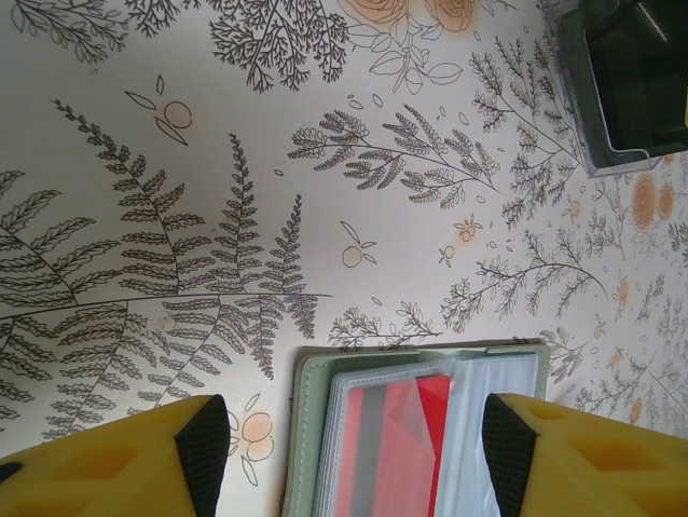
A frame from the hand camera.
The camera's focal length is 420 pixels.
Relative to the camera, the spot at pixel (423, 95) sits at a depth of 7 inches.
The distance between the lens and the spot at pixel (197, 266) is 5 inches.
From the lens, the spot at pixel (206, 424) is about 3 inches away.
The z-distance from the camera to the spot at pixel (210, 355) is 5 inches.
Between the spot at pixel (518, 494) and the spot at pixel (258, 267), the nearer to the camera turns out to be the spot at pixel (518, 494).
Looking through the camera, the spot at pixel (302, 492) is about 6 inches away.
The distance from the spot at pixel (210, 355) to the spot at pixel (423, 95) is 5 inches.
The distance from the spot at pixel (302, 492) to the spot at pixel (258, 267) is 3 inches.
